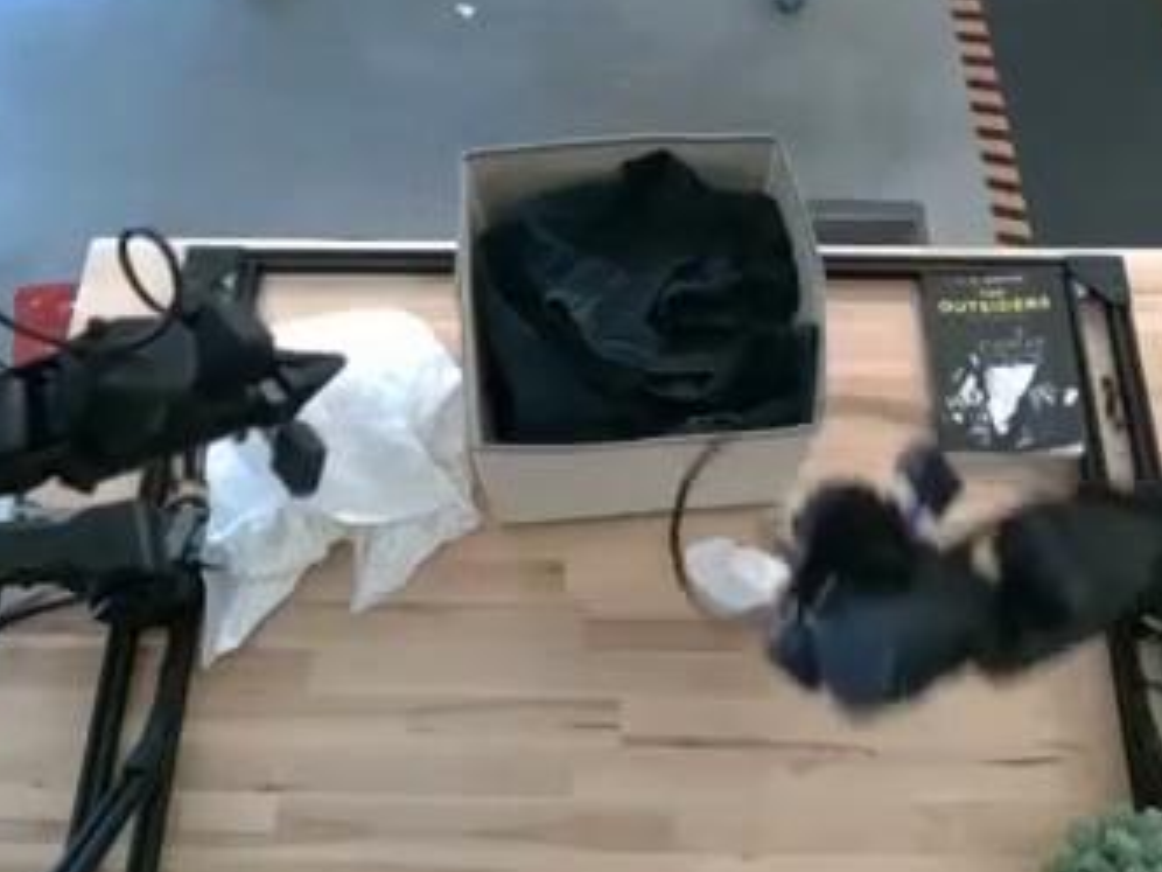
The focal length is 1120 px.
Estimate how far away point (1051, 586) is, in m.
0.59
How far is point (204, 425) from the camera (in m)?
0.79
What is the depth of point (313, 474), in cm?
80.6
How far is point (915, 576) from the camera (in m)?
0.68
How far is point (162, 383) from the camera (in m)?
0.70
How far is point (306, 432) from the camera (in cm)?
79.6
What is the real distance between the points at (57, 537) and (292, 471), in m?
0.25
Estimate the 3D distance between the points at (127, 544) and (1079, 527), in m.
0.73
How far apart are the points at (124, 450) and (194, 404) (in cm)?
5.5
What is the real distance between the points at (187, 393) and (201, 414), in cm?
1.7
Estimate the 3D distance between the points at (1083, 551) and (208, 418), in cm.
58.1
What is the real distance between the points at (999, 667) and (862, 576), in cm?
10.9
